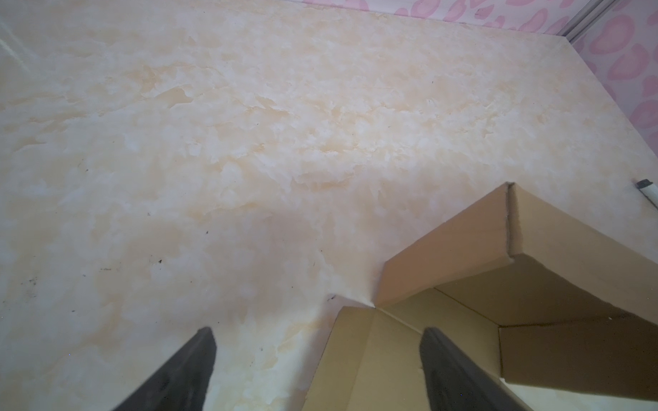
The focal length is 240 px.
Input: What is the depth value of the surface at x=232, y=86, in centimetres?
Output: 32.1 cm
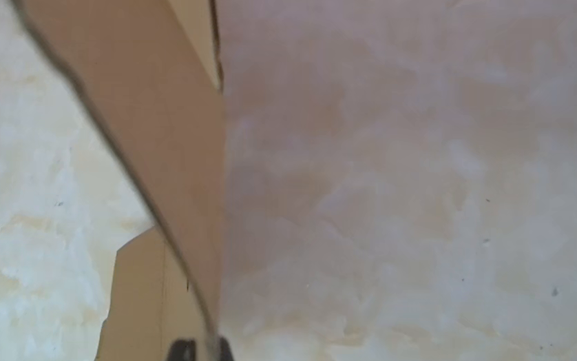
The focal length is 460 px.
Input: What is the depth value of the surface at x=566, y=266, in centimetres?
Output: 31.1 cm
